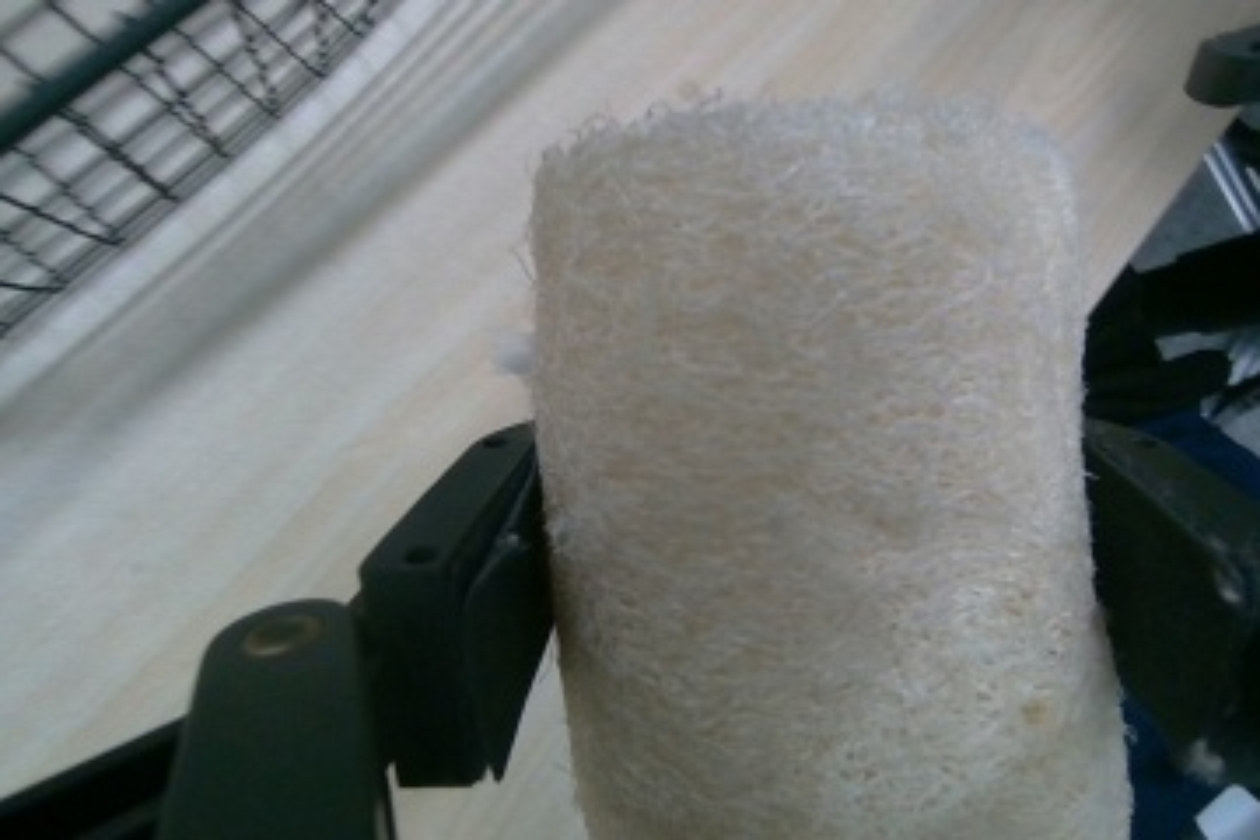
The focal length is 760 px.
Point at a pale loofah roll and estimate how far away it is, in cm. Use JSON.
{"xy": [838, 673], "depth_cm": 6.9}
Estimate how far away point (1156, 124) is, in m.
0.283
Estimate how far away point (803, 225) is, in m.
0.064
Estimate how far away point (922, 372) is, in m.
0.067
